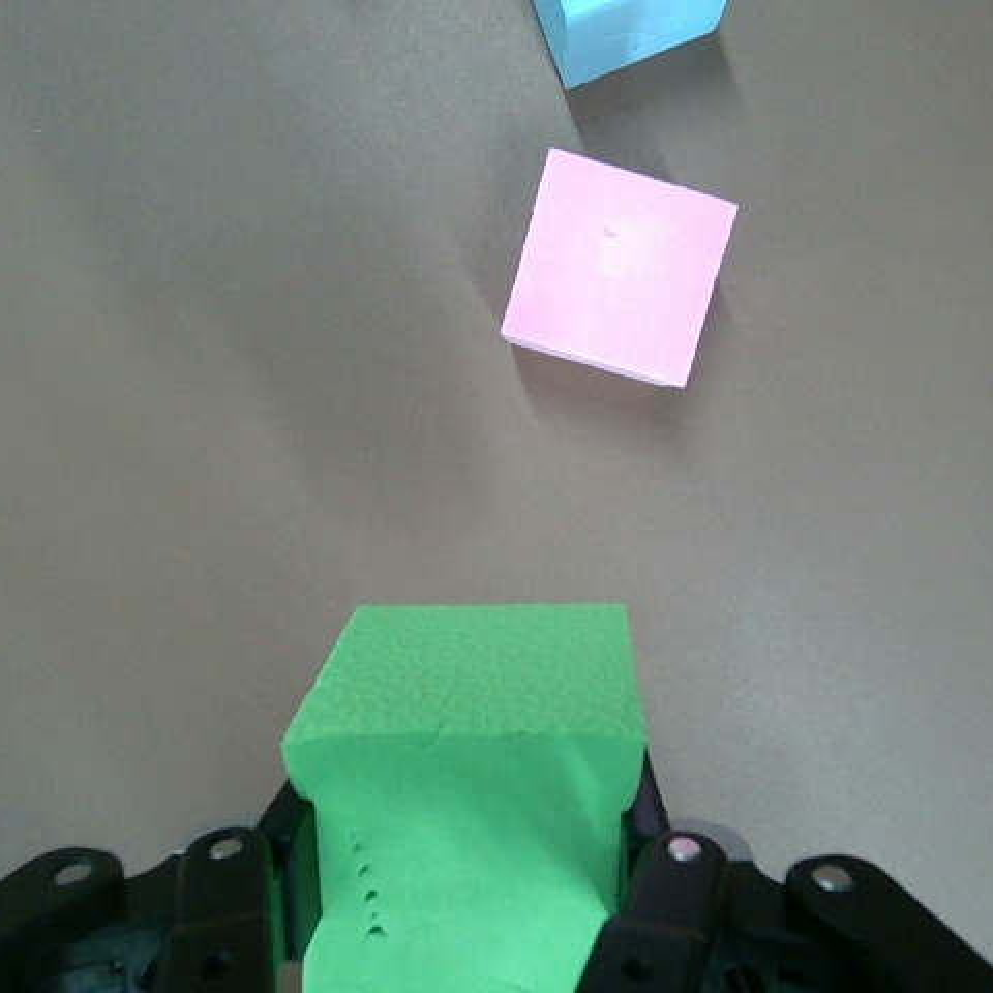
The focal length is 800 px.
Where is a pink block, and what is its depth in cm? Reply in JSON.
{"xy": [625, 247], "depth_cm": 25.4}
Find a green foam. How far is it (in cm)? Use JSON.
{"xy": [464, 745], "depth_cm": 12.5}
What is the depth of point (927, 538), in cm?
32.4
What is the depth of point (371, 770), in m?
0.127
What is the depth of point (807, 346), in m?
0.314
